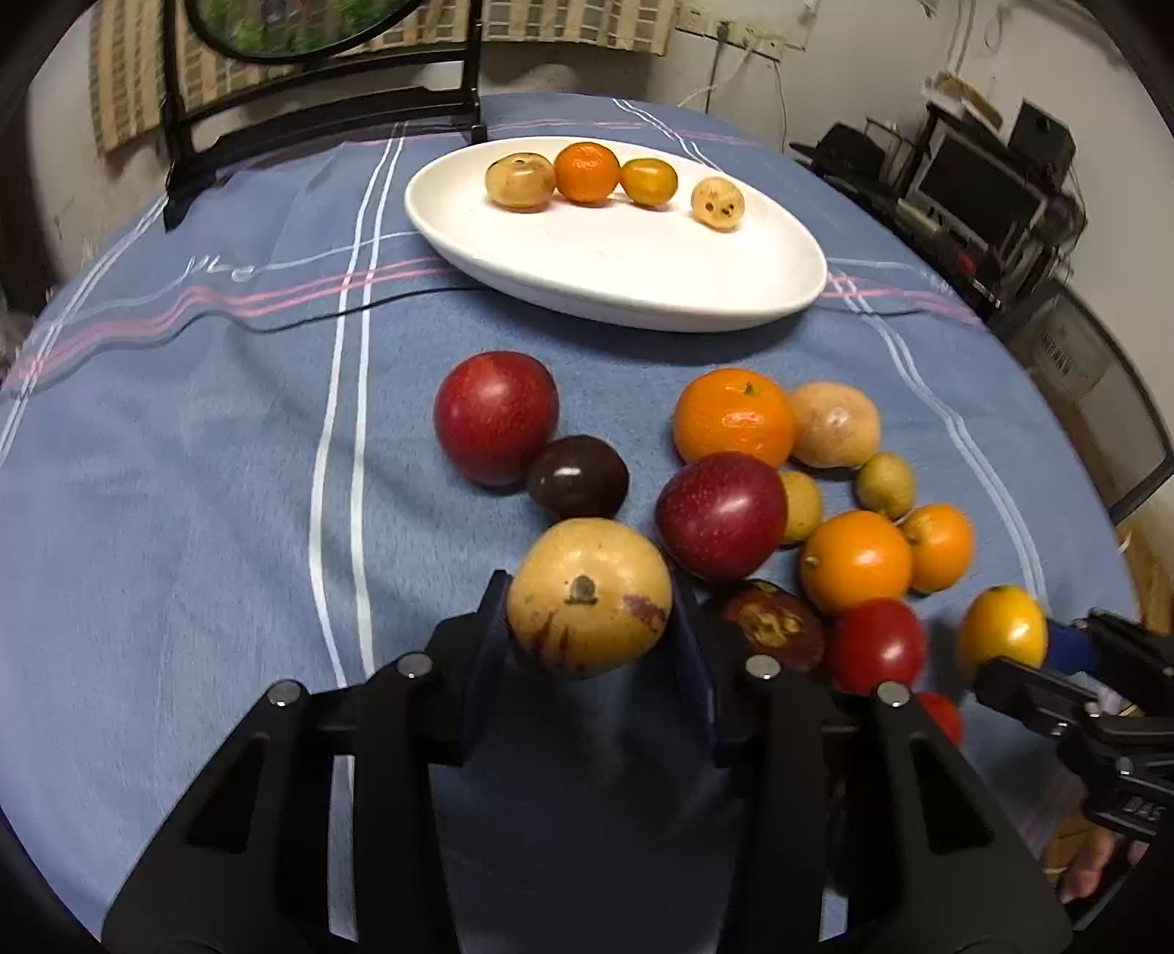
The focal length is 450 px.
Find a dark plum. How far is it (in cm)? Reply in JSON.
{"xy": [578, 475], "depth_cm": 12.5}
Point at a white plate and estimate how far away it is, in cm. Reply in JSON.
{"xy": [624, 279], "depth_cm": 22.2}
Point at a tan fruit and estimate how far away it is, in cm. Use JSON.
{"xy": [589, 595], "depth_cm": 9.9}
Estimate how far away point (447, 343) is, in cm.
18.2
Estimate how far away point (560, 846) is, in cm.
8.5
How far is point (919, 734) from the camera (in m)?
0.051
